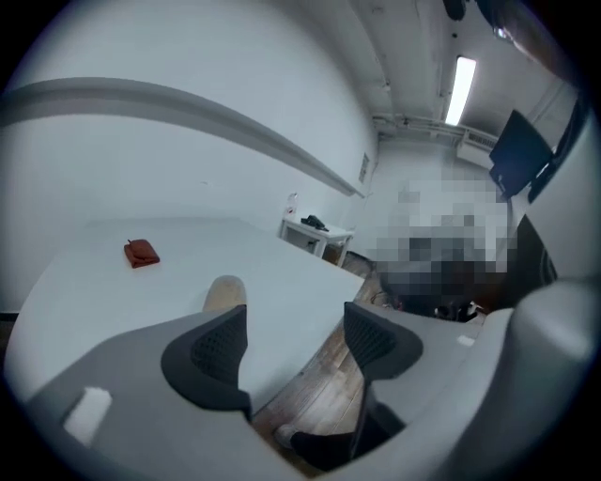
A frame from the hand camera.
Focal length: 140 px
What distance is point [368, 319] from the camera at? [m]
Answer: 0.06m
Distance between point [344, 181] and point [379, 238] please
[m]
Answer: 1.69m
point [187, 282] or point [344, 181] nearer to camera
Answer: Point [187, 282]
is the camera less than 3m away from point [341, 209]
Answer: Yes
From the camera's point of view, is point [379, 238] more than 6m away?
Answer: No
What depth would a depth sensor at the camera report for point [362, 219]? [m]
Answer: 3.15m
